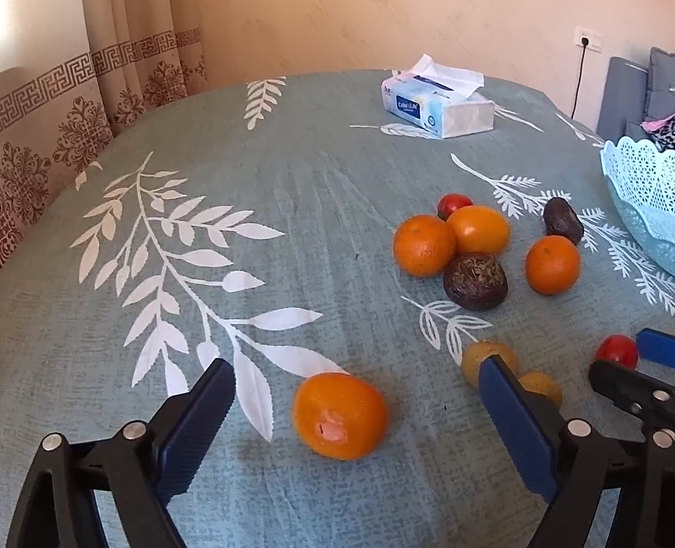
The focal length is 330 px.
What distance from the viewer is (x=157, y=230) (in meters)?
0.255

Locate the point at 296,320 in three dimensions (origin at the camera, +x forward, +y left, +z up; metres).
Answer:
(0.187, 0.023, -0.027)

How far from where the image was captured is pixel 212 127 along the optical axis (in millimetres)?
406

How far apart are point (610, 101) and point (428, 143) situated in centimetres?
147.7

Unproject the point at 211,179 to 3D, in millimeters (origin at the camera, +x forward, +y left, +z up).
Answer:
(304, 126, 92)

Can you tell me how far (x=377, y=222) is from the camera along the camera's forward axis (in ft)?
0.807

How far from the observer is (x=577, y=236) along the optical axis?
0.202 meters

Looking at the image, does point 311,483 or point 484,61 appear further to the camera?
point 484,61

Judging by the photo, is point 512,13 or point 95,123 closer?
point 95,123

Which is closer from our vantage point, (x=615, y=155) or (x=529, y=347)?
(x=529, y=347)

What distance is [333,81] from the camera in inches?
18.19

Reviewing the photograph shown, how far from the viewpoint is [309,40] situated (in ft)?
2.952

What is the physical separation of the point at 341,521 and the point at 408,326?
109 millimetres

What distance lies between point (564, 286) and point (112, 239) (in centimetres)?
35.2

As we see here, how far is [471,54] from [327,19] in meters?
0.535

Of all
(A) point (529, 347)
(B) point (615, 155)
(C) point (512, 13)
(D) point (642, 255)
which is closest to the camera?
(A) point (529, 347)

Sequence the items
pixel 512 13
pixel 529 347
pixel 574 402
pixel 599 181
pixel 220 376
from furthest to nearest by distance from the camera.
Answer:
1. pixel 512 13
2. pixel 599 181
3. pixel 529 347
4. pixel 574 402
5. pixel 220 376

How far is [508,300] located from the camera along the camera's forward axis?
0.187 metres

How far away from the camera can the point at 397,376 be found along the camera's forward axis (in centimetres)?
15.9

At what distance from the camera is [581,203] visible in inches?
10.07

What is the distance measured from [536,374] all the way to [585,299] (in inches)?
3.68

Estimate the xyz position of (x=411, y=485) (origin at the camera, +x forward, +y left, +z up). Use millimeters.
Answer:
(118, -30, -90)

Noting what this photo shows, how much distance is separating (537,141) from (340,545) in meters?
0.451
